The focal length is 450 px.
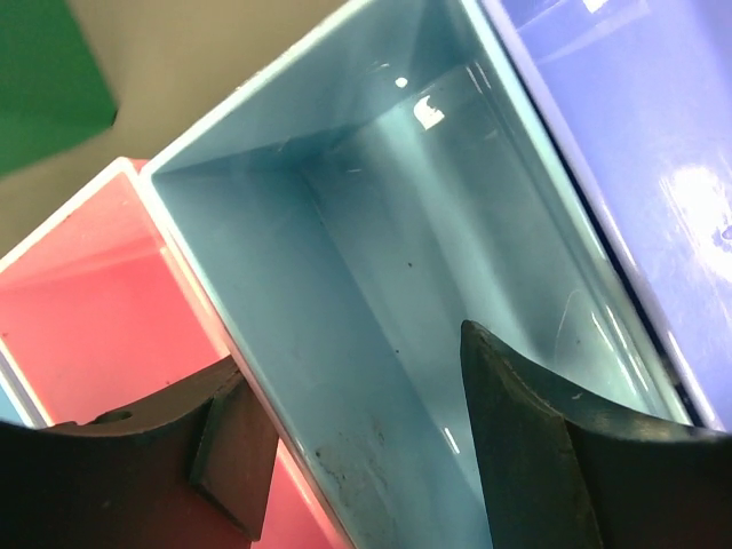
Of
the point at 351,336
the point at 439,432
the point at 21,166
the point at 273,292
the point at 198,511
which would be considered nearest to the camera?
the point at 198,511

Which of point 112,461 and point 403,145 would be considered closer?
point 112,461

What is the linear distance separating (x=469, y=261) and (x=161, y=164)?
9.6 cm

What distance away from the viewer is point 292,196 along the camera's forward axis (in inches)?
5.55

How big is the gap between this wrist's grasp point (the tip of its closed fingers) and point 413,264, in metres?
0.026

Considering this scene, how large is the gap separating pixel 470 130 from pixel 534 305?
0.059 metres

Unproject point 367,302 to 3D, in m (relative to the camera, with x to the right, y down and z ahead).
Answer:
(-0.001, 0.010, 0.157)

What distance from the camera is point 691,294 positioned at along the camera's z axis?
5.22 inches

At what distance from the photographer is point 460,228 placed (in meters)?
0.146

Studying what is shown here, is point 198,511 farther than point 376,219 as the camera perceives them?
No

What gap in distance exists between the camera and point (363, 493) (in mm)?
108

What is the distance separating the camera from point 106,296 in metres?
0.150

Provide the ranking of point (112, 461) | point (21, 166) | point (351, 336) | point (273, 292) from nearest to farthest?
point (112, 461) → point (273, 292) → point (351, 336) → point (21, 166)

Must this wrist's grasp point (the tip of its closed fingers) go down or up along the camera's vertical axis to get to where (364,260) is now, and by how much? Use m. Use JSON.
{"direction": "up", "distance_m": 0.024}

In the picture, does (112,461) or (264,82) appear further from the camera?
(264,82)

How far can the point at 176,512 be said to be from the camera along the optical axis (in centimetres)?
7.0

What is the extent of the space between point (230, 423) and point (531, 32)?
13.1 centimetres

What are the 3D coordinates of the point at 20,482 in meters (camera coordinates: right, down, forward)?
(-0.034, 0.020, 0.043)

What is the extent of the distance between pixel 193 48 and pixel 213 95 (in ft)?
0.059

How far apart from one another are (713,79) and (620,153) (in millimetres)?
28

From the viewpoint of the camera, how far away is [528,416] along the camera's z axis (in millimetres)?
81

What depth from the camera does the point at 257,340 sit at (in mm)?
99

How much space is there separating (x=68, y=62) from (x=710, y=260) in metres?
0.230

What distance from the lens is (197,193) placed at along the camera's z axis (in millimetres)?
101

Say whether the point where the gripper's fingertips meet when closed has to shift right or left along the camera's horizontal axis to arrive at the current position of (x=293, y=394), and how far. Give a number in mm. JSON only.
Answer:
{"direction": "left", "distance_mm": 19}

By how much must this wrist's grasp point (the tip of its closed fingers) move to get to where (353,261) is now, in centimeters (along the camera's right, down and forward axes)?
(-0.7, -2.4, 0.5)

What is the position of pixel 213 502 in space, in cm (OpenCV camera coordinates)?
(-2.9, 4.2, 8.2)
